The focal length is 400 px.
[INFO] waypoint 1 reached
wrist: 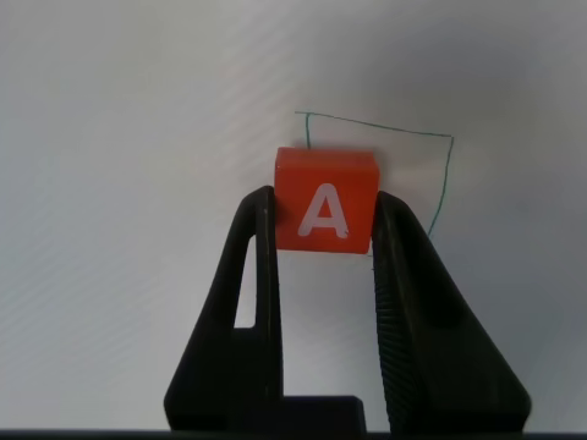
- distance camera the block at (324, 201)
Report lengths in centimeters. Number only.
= 11.7
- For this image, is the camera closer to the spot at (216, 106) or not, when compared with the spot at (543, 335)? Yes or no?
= yes
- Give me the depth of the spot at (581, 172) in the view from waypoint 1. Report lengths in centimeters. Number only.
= 12.7
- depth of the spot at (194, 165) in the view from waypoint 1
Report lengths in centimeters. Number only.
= 14.2
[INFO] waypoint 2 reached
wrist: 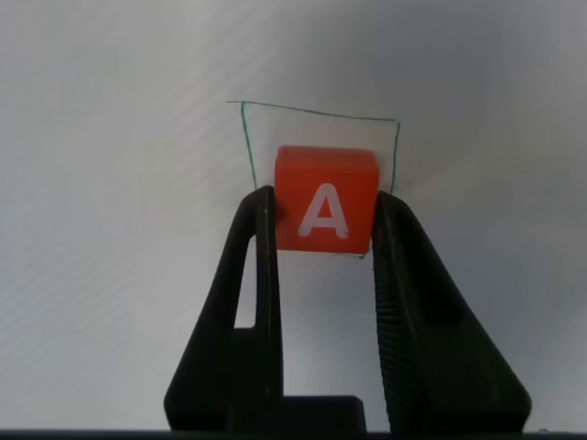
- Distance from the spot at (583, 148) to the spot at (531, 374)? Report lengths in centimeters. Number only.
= 9.5
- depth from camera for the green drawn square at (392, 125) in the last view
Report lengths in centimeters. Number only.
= 11.9
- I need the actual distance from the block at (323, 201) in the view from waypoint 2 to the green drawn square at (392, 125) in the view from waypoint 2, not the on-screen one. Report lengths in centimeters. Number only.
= 3.2
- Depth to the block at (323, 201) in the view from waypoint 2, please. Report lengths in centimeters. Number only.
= 11.5
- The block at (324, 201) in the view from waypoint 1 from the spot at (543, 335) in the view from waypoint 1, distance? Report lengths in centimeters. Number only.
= 10.7
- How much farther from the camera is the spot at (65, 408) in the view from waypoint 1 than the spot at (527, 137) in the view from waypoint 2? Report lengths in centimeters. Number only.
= 8.7
